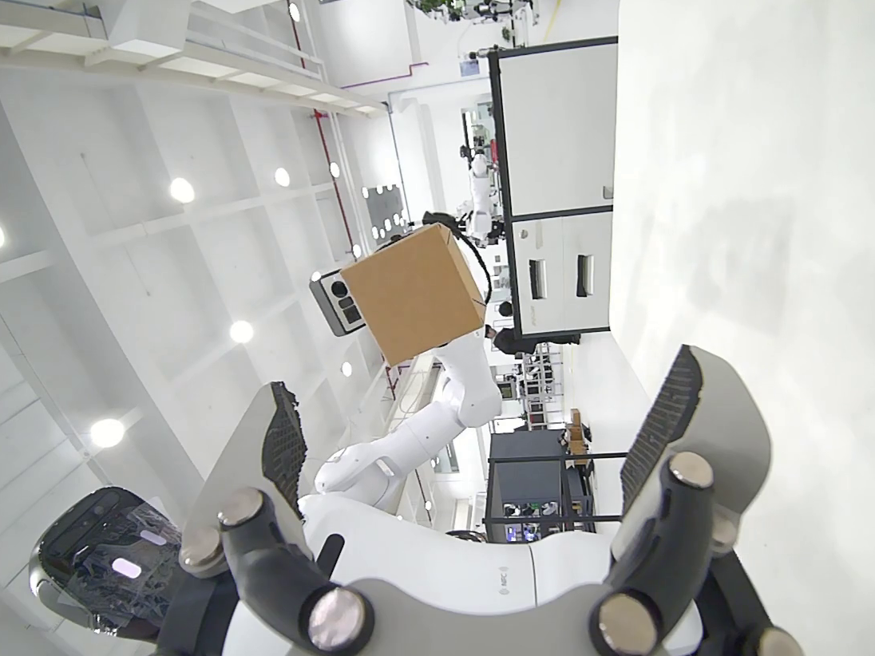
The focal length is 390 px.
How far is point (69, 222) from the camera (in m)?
2.631
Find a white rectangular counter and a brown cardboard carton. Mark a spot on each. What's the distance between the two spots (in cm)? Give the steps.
White rectangular counter: pixel (833, 273), depth ≈ 22.5 cm
Brown cardboard carton: pixel (413, 302), depth ≈ 27.8 cm
Offset across the image ≈ 27.3 cm
Depth offset = 27.8 - 22.5 = 5.3 cm
Straight-line distance = √(offset across the image² + depth offset²) = √(27.3² + 5.3²) = 27.8 cm
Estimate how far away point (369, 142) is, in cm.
656.1
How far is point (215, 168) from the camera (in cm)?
423.1
